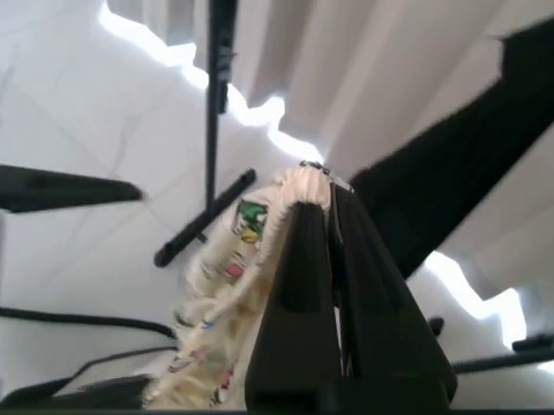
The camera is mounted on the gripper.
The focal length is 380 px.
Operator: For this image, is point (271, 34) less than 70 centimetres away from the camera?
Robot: no
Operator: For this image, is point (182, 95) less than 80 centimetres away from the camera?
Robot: no
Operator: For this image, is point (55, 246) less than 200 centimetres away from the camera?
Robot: yes
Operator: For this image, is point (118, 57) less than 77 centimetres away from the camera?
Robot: no
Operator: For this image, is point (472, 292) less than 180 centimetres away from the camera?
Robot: yes
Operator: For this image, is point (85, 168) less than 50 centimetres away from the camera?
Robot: no
